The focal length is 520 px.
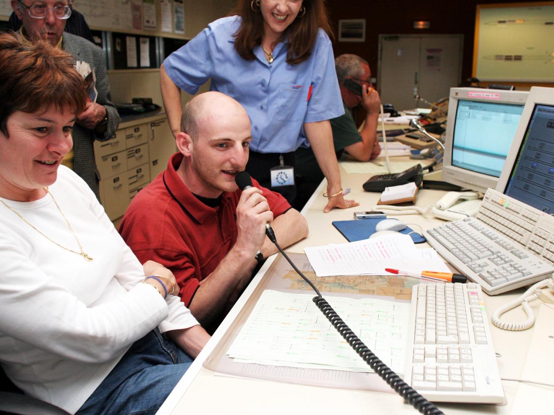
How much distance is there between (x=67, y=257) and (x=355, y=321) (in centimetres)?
60

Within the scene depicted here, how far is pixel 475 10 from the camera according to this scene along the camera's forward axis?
6.94 metres

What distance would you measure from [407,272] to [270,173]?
90cm

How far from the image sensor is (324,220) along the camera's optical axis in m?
1.87

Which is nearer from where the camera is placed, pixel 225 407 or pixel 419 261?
pixel 225 407

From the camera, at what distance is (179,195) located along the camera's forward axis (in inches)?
56.2

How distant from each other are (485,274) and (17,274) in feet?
3.34

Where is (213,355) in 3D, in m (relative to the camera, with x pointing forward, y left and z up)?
(0.96, 0.12, -0.28)

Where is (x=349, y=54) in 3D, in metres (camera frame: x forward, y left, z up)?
(3.04, -0.43, 0.89)

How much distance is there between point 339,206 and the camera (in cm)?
201

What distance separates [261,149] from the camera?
6.79ft

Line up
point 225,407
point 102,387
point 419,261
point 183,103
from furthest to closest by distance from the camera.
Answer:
point 183,103 > point 419,261 > point 102,387 > point 225,407

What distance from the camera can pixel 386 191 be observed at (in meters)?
2.03

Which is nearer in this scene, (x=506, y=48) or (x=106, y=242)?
(x=106, y=242)

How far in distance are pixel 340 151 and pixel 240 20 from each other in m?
1.15

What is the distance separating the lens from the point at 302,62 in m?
2.03

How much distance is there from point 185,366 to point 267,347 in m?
0.21

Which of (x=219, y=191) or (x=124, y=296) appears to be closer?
(x=124, y=296)

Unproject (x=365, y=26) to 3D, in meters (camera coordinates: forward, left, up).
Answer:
(7.46, -1.27, 2.60)

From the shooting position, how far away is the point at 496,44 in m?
6.42

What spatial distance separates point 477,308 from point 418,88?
22.8 ft

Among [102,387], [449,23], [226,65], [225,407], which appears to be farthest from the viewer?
[449,23]

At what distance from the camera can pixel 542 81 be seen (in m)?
6.32
